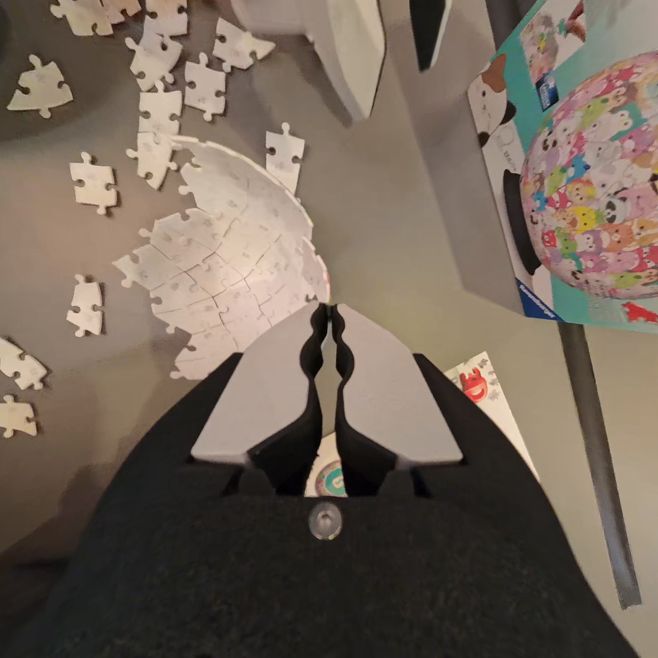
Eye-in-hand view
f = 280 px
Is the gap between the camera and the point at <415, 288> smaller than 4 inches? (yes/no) no
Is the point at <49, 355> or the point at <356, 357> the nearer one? the point at <356, 357>
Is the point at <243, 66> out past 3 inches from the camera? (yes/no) yes
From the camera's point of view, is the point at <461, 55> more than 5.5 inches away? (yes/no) yes
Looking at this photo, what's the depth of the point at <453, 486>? 2.3 inches
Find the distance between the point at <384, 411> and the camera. 2.9 inches
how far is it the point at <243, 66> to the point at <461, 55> 6.5 inches
